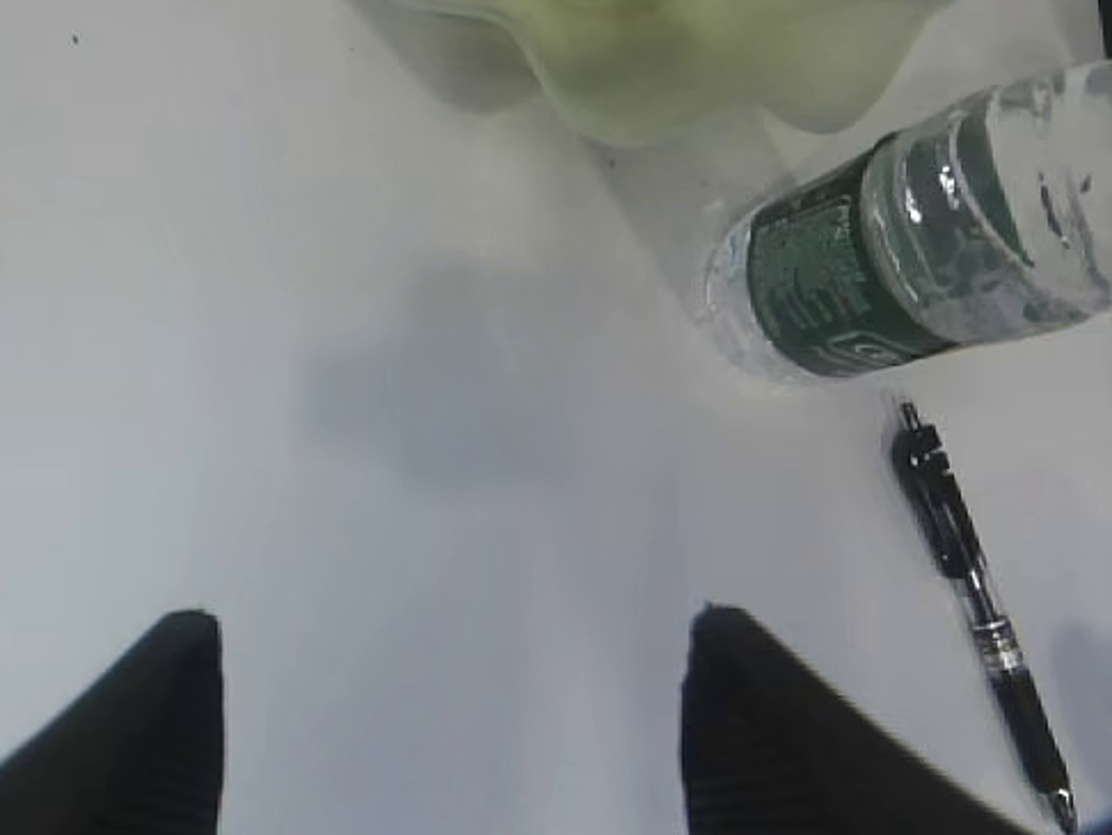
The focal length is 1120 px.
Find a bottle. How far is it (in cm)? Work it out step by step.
Position in the image: (1007, 220)
Opposite edges: (918, 125), (972, 343)
Size in the image = √((972 - 918)² + (343 - 125)²) = 225 px
Physical size ≈ 5.5 cm
Depth = focal length · physical size / size in the image = 1120 · 5.5 / 225 = 27.4 cm
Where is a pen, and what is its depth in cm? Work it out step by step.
Position in the image: (920, 460)
Opposite edges: (901, 414), (1069, 834)
Size in the image = √((1069 - 901)² + (834 - 414)²) = 452 px
Physical size ≈ 14.6 cm
Depth = focal length · physical size / size in the image = 1120 · 14.6 / 452 = 36.2 cm
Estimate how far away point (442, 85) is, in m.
0.34
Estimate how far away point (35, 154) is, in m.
0.30
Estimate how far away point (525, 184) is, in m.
0.35
